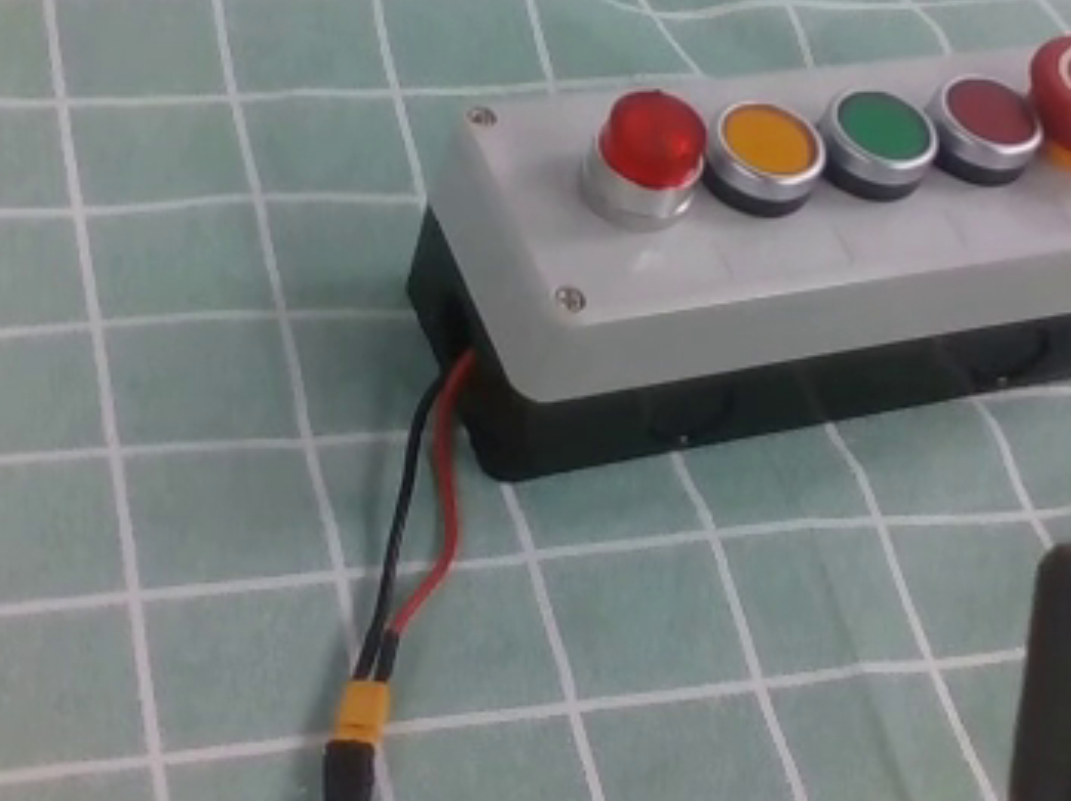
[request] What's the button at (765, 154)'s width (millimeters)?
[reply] Around 26 millimeters across.
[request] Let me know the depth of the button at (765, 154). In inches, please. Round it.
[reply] 18 inches or so.
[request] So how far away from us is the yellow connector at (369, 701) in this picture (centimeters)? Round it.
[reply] It's about 41 centimeters away.
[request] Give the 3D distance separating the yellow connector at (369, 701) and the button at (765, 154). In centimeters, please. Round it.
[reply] roughly 16 centimeters
